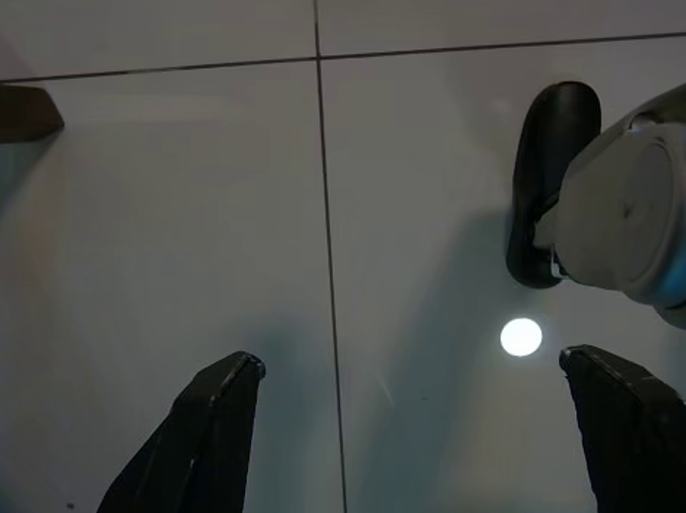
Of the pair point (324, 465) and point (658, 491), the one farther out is point (324, 465).
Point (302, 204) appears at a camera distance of 0.622 m.
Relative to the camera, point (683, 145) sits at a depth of 0.199 m.
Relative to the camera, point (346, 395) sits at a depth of 0.671 m.
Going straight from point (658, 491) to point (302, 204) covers 0.558 m.
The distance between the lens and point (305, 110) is 0.594 m.
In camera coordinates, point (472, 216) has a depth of 0.605 m.
